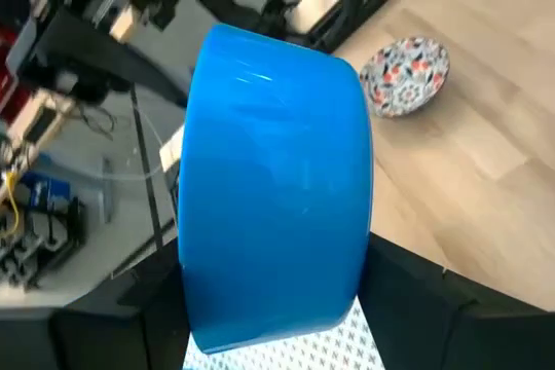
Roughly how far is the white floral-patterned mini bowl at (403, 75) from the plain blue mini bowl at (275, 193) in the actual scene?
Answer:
501 millimetres
